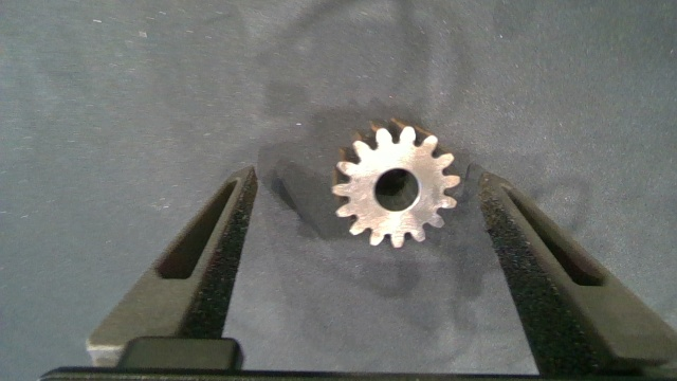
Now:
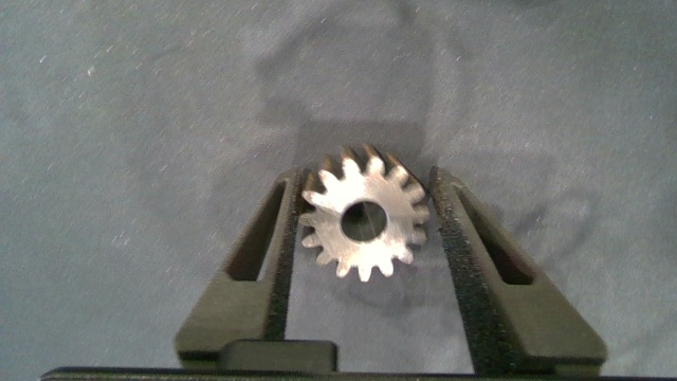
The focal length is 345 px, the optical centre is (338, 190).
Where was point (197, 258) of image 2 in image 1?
hidden
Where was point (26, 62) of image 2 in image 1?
[83, 23]
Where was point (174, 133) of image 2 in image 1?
[221, 99]
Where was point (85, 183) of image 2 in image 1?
[131, 145]
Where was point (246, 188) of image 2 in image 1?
[289, 156]
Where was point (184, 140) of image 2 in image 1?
[231, 106]
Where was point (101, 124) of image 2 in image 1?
[151, 87]
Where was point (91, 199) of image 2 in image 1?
[136, 161]
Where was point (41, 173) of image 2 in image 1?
[90, 133]
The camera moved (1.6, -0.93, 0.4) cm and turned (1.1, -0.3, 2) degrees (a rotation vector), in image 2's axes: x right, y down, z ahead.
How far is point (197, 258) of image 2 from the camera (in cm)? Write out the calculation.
In image 1: hidden, so can't triangulate
Depth by eye ~ 14.0 cm
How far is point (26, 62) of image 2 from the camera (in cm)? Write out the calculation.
In image 1: (83, 23)
Lens distortion: small
Corrected for the turn = (83, 23) rotated by (-1.1, 0.3, -2) degrees = (83, 41)
Shift in x = 83 - 26 = 57 px
Pixels from centre = 83 - 338 = -255 px
Depth = (focal length * move right - pixels from centre * move ahead) / shift = (345 * 1.6 - (-255) * 0.4) / 57 = (552 - (-102)) / 57 = 654 / 57 = 11.5 cm
